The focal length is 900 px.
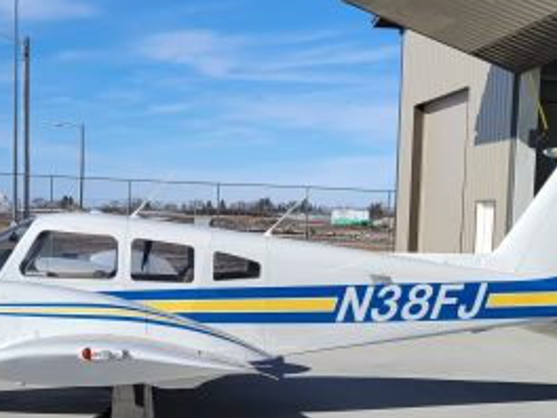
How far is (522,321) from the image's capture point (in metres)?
9.74

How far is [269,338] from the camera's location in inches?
346

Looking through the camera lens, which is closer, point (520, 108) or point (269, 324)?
point (269, 324)

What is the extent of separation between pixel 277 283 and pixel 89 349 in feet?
7.94

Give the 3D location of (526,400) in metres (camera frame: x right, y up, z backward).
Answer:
(2.91, -2.26, -10.66)

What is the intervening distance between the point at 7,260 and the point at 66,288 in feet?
2.07

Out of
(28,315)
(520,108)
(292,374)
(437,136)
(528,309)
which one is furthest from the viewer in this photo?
(437,136)

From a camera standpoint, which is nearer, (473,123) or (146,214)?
(146,214)

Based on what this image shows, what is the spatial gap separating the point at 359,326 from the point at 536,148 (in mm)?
10472

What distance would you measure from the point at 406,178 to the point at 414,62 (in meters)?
3.09

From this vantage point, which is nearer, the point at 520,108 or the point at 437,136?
the point at 520,108

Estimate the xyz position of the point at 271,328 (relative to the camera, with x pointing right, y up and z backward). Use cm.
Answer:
(-7, -117, -880)

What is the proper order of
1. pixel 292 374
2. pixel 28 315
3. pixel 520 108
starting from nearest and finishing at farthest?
pixel 28 315 < pixel 292 374 < pixel 520 108

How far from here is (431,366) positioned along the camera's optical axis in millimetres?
12803

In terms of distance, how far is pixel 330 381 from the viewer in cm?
1143

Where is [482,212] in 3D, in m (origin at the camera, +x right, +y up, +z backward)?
(4.34, -0.11, -19.82)

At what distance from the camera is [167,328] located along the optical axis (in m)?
7.99

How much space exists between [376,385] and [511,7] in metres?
7.59

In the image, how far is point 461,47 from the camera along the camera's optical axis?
60.8 feet

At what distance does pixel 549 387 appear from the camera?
37.7 feet

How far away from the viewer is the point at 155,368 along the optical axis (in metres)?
7.12

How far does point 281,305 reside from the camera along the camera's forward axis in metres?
8.83

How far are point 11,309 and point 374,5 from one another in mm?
11930
